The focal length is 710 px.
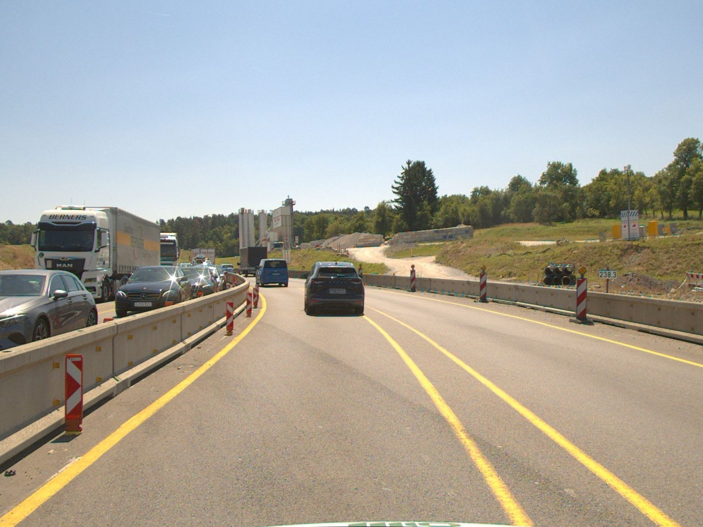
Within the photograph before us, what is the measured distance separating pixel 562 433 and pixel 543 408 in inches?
47.0

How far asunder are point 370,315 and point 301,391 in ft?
42.4

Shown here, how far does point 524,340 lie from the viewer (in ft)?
48.1

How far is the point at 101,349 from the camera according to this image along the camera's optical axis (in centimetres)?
796

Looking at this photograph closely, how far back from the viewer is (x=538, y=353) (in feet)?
40.5

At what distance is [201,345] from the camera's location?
13.7 meters

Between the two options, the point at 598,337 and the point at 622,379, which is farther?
the point at 598,337

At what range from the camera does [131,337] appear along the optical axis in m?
8.99

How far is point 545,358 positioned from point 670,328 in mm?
5358

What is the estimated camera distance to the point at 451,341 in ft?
47.0

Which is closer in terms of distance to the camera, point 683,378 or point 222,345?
point 683,378

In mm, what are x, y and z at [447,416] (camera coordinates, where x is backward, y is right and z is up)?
(-7180, 976, -1477)

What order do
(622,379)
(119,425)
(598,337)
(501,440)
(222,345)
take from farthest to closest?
(598,337) → (222,345) → (622,379) → (119,425) → (501,440)

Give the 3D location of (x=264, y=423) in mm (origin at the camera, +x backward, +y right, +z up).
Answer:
(-6951, -851, -1486)

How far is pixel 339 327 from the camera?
1749cm

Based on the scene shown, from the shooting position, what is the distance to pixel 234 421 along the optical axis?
705 cm

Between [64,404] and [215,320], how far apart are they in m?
9.85

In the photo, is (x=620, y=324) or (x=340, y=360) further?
(x=620, y=324)

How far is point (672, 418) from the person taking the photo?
281 inches

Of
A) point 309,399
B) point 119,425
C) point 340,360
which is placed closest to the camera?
point 119,425

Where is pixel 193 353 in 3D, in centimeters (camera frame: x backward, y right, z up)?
(-1260, -278, -151)

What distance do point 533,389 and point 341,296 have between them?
12536 mm

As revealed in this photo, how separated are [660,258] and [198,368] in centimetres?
5282
